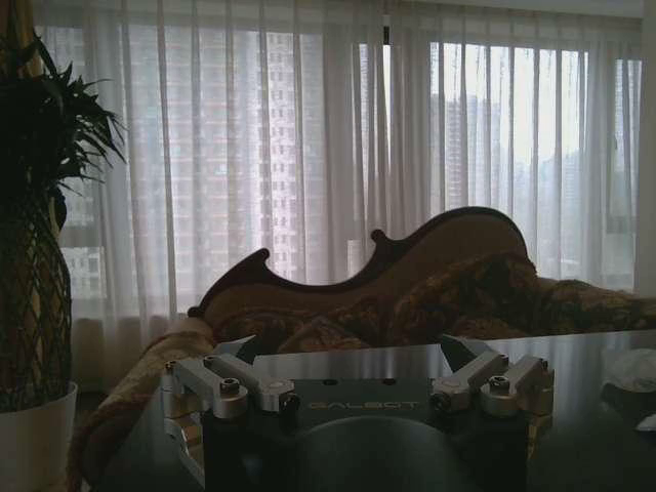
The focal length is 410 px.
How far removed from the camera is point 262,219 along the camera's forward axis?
2.410 m

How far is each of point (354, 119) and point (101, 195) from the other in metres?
1.524

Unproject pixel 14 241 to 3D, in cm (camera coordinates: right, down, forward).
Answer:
(-121.2, -3.8, 154.6)

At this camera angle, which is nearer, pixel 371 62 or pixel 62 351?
pixel 62 351

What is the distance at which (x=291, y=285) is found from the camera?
6.106 ft

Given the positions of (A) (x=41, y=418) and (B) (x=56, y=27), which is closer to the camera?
(A) (x=41, y=418)

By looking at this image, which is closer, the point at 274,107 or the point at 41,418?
the point at 41,418

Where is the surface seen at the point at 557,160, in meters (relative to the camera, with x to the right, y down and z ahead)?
(1.548, -0.615, 2.713)

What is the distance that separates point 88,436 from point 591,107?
10.831 feet

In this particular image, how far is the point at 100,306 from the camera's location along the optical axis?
231.0 cm

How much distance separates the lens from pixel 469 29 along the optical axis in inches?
101.10

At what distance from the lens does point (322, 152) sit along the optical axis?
8.000 ft

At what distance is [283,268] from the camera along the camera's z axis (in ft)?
8.040

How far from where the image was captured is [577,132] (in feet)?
8.964

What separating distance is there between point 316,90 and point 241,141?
54.4 centimetres

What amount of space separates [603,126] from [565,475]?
10.329ft

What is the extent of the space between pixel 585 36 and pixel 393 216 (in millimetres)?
1818

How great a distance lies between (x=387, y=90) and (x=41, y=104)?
1827mm

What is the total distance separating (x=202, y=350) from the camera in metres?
1.412

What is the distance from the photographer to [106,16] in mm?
2183

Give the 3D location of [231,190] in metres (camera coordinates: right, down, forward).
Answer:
(-0.572, -0.357, 2.362)
